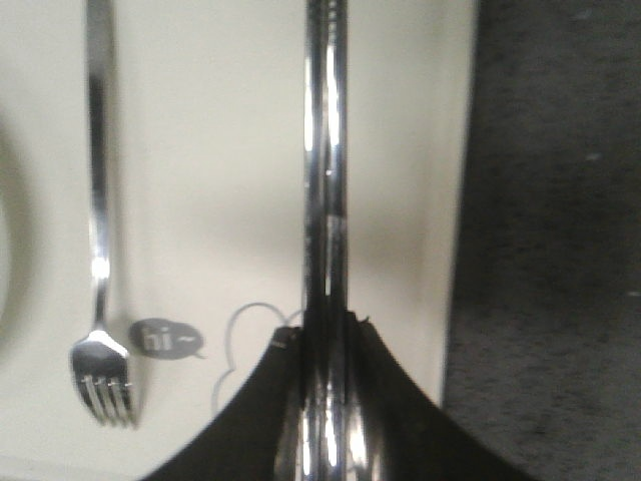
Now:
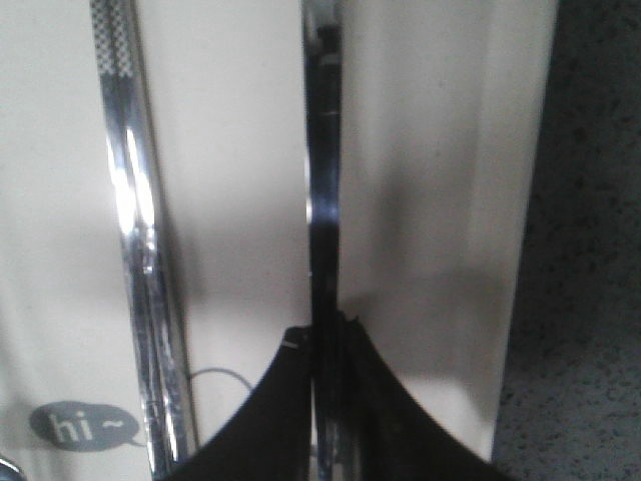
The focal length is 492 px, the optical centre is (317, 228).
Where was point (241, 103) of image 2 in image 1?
[302, 133]
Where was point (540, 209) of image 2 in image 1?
[476, 215]
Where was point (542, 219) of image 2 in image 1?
[477, 222]
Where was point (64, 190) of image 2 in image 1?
[188, 175]
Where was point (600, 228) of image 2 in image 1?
[513, 231]
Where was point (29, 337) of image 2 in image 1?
[144, 269]
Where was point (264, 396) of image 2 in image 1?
on the gripper
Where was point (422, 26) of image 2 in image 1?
[409, 100]
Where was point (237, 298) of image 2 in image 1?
[282, 255]
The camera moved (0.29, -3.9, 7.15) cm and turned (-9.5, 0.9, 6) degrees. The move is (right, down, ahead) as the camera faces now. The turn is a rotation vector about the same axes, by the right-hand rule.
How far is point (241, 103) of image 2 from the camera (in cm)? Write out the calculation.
Match in image 1: (302, 133)
Lens distortion: small
With the camera's turn undone = (302, 133) rotated by (9.5, -0.9, -6) degrees = (279, 47)
Parallax in y = 47 − 103 = -56 px
Pixels from centre = 47 − 228 = -181 px
Depth = (focal length × move down − pixels from centre × move ahead) ÷ parallax = (492 × (-3.9) − (-181) × 7.15) ÷ (-56) = (-1918.8 − (-1294.15)) ÷ (-56) = -624.65 ÷ (-56) = 11.2 cm
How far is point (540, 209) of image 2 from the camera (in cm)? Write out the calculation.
Match in image 1: (476, 215)
Lens distortion: small
With the camera's turn undone = (476, 215) rotated by (9.5, -0.9, -6) degrees = (464, 116)
Parallax in y = 116 − 209 = -93 px
Pixels from centre = 116 − 228 = -112 px
Depth = (focal length × move down − pixels from centre × move ahead) ÷ parallax = (492 × (-3.9) − (-112) × 7.15) ÷ (-93) = (-1918.8 − (-800.8)) ÷ (-93) = -1118 ÷ (-93) = 12.0 cm
